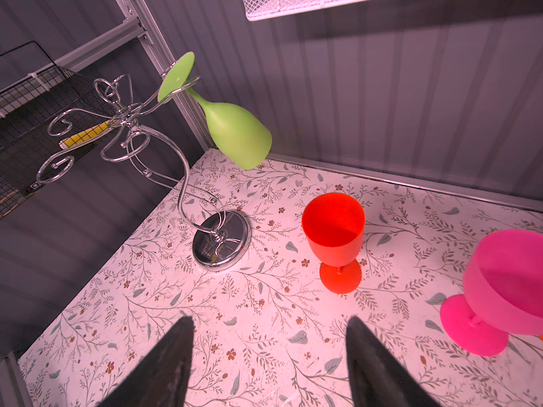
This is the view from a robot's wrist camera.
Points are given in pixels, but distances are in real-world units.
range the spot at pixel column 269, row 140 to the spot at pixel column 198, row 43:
14.9 in.
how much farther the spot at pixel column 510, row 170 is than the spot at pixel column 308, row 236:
4.3 in.
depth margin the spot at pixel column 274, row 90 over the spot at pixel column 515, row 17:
10.8 in.
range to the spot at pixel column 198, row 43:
22.3 in.
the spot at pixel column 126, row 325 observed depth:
19.4 in.
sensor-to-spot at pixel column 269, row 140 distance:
15.2 in.
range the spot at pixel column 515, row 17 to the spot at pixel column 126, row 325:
31.3 in.
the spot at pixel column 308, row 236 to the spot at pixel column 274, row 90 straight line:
15.5 in.
